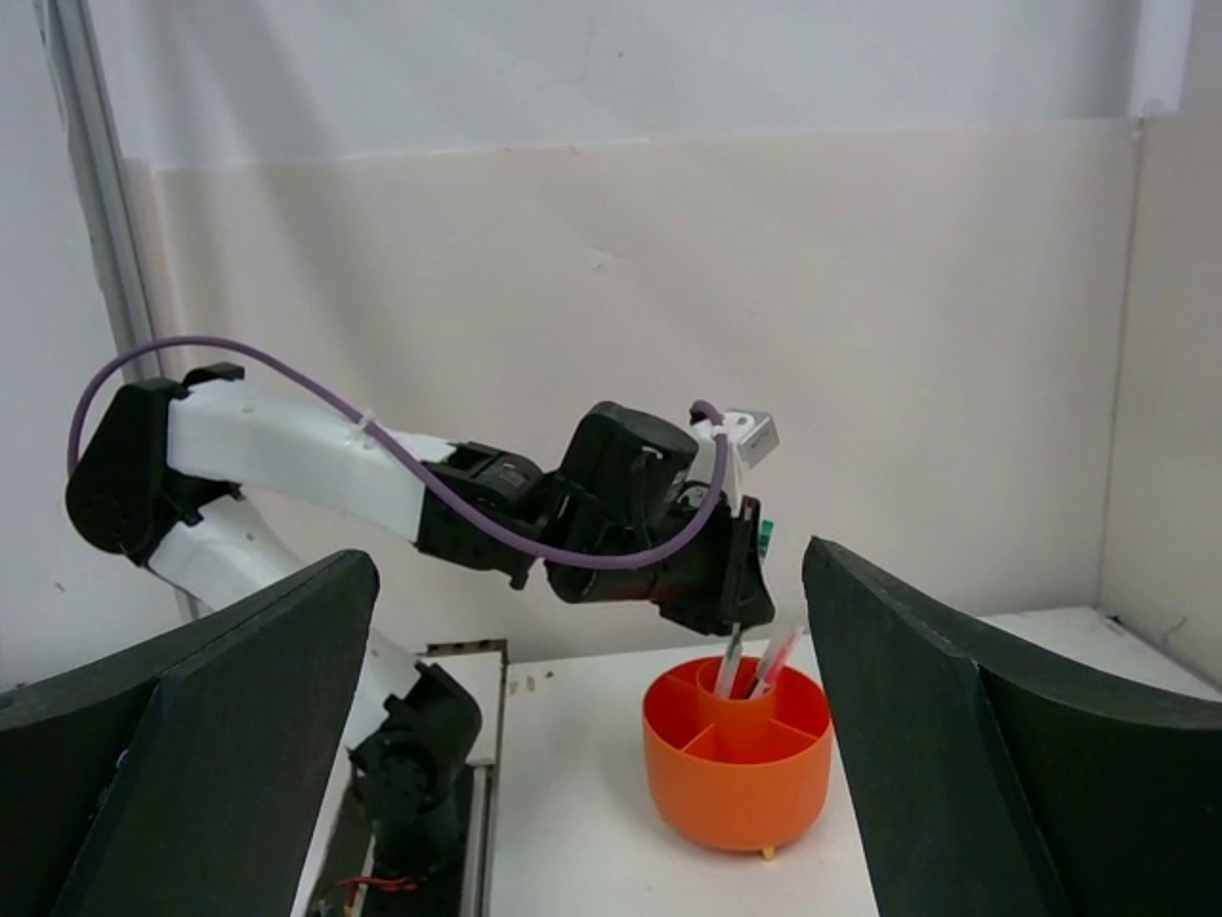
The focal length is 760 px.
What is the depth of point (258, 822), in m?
0.100
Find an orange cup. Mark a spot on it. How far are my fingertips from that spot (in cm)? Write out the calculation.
Where the fingertips would meet: pixel (588, 561), depth: about 14.9 cm
Orange cup: pixel (739, 768), depth: about 52.3 cm
Forward = object depth - fingertip depth = 52.3 - 14.9 = 37.4 cm
Right of the fingertips: about 9.2 cm
Down from the fingertips: about 19.3 cm
Straight-line distance = sqrt(forward^2 + right^2 + down^2) = sqrt(37.4^2 + 9.2^2 + 19.3^2) = 43.1 cm
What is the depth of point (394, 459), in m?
0.460
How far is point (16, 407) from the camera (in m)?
0.792
